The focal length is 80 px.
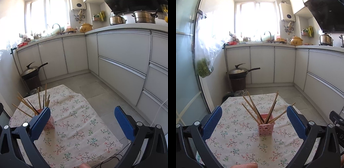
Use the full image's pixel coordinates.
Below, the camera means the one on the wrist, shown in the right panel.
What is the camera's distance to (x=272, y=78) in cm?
141.6

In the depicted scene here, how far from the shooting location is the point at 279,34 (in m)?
1.586

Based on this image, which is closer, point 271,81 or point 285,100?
point 285,100

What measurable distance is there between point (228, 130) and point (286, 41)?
1.776 meters

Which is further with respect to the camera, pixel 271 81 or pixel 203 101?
pixel 271 81

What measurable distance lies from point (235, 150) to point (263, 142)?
0.455 ft

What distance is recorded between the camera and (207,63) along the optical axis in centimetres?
31.0

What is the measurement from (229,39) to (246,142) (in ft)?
5.410

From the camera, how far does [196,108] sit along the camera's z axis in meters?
0.341

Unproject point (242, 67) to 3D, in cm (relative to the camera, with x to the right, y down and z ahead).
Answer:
(-28.3, -27.7, 128.6)

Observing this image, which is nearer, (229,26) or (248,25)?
(229,26)

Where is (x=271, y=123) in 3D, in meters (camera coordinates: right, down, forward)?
(0.051, 0.168, 0.312)

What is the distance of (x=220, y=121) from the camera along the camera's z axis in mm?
413

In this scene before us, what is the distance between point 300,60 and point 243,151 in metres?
1.323

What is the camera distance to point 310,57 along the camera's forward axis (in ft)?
2.813

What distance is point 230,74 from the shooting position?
1002 millimetres

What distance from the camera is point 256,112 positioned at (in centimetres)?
34.8
